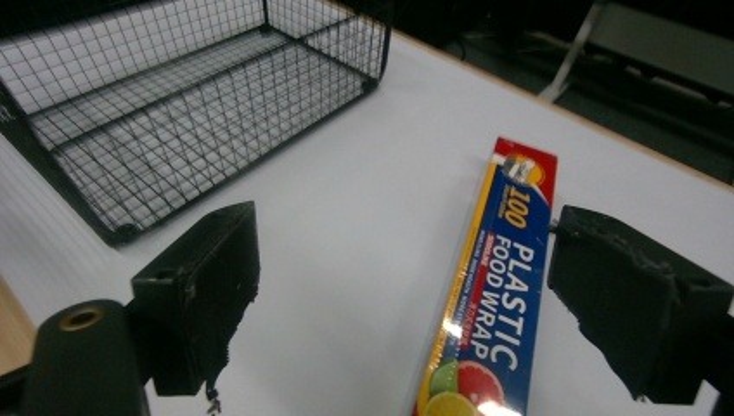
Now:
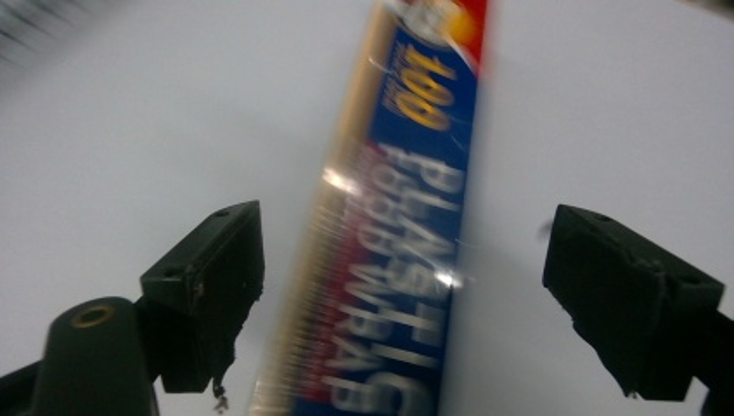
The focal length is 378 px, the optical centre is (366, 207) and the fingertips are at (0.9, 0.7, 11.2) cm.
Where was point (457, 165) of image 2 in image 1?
[540, 252]
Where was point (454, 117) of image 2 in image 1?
[537, 226]
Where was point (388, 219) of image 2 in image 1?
[502, 273]
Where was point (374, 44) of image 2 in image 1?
[493, 184]
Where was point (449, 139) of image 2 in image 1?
[535, 238]
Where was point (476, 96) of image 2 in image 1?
[550, 215]
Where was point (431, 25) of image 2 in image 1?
[524, 176]
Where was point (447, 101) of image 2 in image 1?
[533, 217]
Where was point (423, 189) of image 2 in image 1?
[521, 261]
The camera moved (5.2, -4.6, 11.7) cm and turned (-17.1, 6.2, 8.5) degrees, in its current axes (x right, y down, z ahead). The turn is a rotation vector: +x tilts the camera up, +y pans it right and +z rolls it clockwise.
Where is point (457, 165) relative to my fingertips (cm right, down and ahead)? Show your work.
In image 1: (540, 252)
Lens distortion: small
Corrected for the turn = (540, 252) rotated by (17.1, -6.2, -8.5) degrees = (491, 116)
Disparity in y = 116 − 165 = -49 px
Pixels from centre = 116 − 207 = -91 px
Depth = (focal length × move down − pixels from centre × move ahead) ÷ disparity = (378 × (-4.6) − (-91) × 11.7) ÷ (-49) = (-1738.8 − (-1064.7)) ÷ (-49) = -674.1 ÷ (-49) = 13.8 cm
Right of the camera = (x − centre x) × depth ÷ focal length = (457 − 366) × 13.8 ÷ 378 = 3.3 cm
Down from the camera = (y − centre y) × depth ÷ focal length = (165 − 207) × 13.8 ÷ 378 = -1.5 cm
From the fingertips = (right, down, depth) − fingertips = (3.3, -1.5, 13.8) − (0.9, 0.7, 11.2) = (2.4, -2.2, 2.6) cm
Is that point where the fingertips would close? no
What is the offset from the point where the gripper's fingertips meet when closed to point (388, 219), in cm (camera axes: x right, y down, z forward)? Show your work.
In image 1: (502, 273)
Lens distortion: small
Corrected for the turn = (502, 273) rotated by (17.1, -6.2, -8.5) degrees = (457, 142)
Disparity in y = 142 − 219 = -77 px
Pixels from centre = 142 − 207 = -65 px
Depth = (focal length × move down − pixels from centre × move ahead) ÷ disparity = (378 × (-4.6) − (-65) × 11.7) ÷ (-77) = (-1738.8 − (-760.5)) ÷ (-77) = -978.3 ÷ (-77) = 12.7 cm
Right of the camera = (x − centre x) × depth ÷ focal length = (388 − 366) × 12.7 ÷ 378 = 0.7 cm
Down from the camera = (y − centre y) × depth ÷ focal length = (219 − 207) × 12.7 ÷ 378 = 0.4 cm
From the fingertips = (right, down, depth) − fingertips = (0.7, 0.4, 12.7) − (0.9, 0.7, 11.2) = (-0.2, -0.3, 1.5) cm
Is that point where the fingertips would close? maybe
